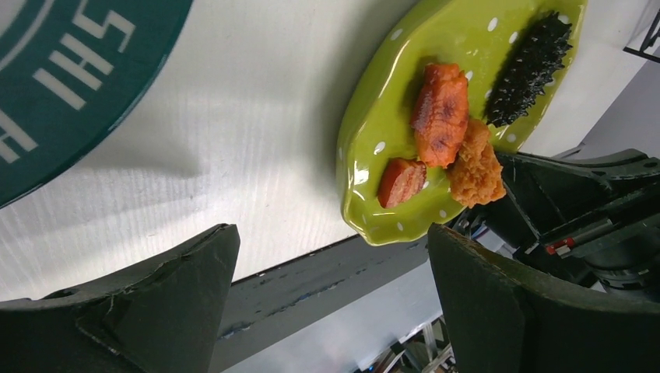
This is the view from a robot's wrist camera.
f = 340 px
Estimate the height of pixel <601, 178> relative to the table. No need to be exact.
approximately 4 in
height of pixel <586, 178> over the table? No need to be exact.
approximately 3 in
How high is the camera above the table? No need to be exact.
approximately 5 in
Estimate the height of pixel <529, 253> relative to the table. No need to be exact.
approximately 3 in
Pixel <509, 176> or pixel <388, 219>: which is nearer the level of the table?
pixel <388, 219>
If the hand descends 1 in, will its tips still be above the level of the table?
yep
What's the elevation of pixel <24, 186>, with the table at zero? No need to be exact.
approximately 1 in
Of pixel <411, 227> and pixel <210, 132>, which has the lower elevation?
pixel <210, 132>
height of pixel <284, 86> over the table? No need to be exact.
approximately 0 in
